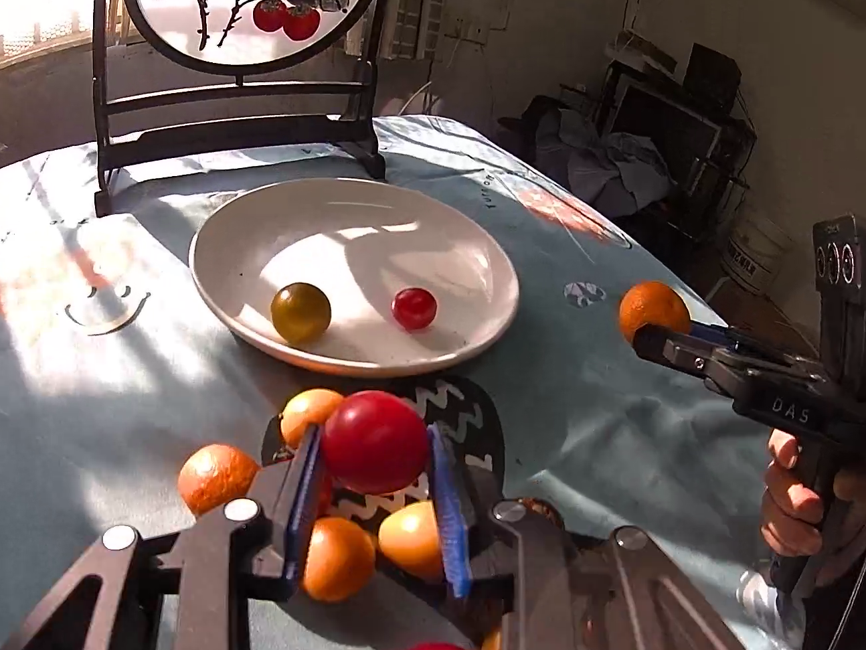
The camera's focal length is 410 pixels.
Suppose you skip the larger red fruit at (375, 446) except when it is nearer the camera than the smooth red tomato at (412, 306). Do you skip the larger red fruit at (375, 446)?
No.
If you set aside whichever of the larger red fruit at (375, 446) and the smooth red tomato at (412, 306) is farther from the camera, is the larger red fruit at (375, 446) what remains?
Yes.
